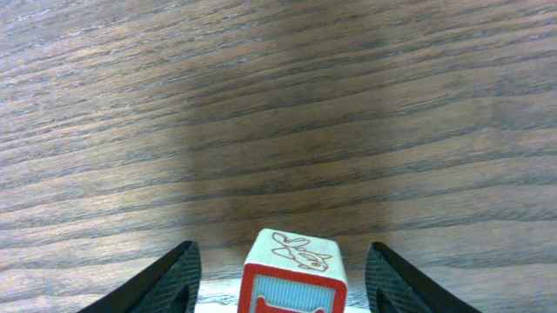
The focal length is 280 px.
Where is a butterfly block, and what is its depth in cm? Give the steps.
Pixel: (294, 276)
Opposite edges: (244, 270), (344, 270)
Size in the image = 344 - 244 = 100 px
Actual size ≈ 2.9 cm
Distance from the camera = focal length * actual size / size in the image = 280 * 2.9 / 100 = 8.1 cm
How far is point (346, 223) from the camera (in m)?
0.105
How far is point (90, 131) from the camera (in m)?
0.113
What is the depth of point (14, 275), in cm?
12.0
